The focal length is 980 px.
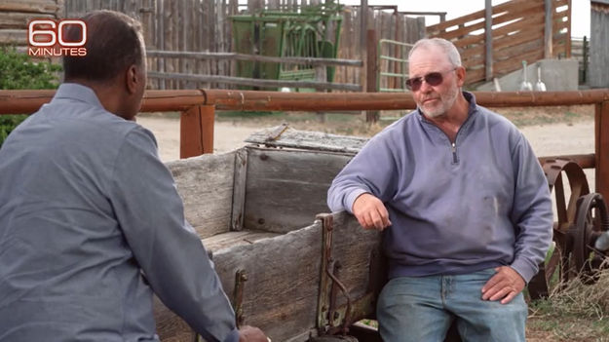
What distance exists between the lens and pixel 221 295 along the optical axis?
212 centimetres

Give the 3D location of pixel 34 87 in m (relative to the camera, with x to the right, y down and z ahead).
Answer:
(-2.13, -0.66, 7.70)

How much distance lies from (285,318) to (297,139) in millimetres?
1862

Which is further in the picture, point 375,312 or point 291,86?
point 291,86

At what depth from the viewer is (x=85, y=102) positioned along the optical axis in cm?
201

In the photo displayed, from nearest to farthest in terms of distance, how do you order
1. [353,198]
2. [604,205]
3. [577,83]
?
[353,198] < [604,205] < [577,83]

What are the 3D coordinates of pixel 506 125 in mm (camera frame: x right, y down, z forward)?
(710, -161, 3441)

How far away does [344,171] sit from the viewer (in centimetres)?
347

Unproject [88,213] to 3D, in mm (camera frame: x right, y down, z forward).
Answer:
(-419, 83, 1896)

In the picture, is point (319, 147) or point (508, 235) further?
point (319, 147)

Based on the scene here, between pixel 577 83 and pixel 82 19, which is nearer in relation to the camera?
pixel 82 19

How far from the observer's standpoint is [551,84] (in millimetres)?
19875

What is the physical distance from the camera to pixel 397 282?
133 inches

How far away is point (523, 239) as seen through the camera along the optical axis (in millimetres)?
3365

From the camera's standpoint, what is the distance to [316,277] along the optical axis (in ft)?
10.0

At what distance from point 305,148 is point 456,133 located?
4.19ft

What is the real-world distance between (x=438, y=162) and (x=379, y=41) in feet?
48.5

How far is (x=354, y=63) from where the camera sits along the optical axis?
15.9m

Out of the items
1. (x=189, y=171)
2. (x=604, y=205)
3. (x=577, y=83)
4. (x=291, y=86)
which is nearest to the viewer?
(x=189, y=171)

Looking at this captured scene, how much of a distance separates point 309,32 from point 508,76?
509 centimetres

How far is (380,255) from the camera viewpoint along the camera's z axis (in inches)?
137

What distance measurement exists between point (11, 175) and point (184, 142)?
9.35 ft

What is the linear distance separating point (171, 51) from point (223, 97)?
536 inches
